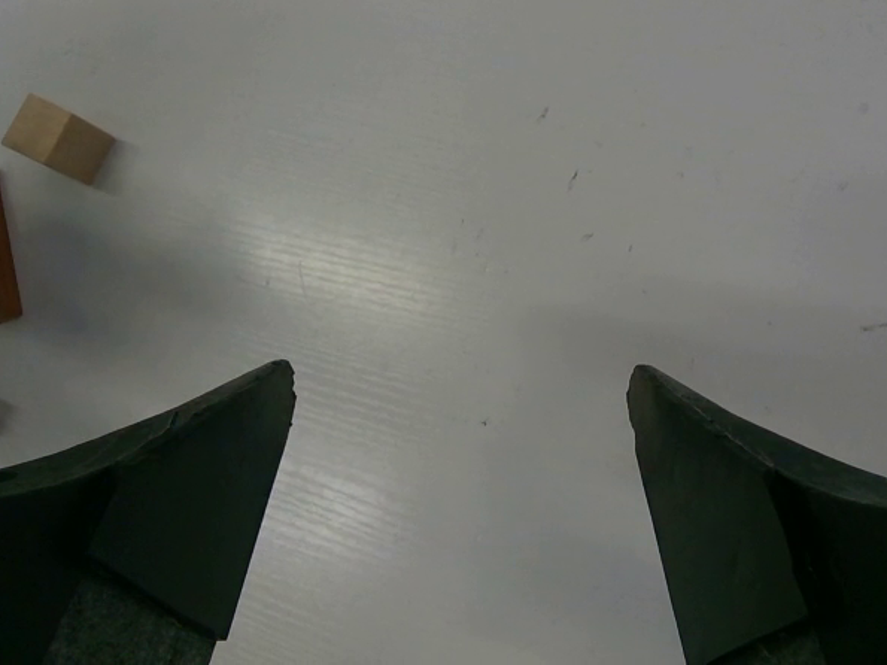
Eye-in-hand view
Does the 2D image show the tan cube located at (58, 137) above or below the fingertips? above
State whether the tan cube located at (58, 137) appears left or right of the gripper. left
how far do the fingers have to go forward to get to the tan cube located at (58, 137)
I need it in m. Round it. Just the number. 0.16
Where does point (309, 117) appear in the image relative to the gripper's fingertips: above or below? above
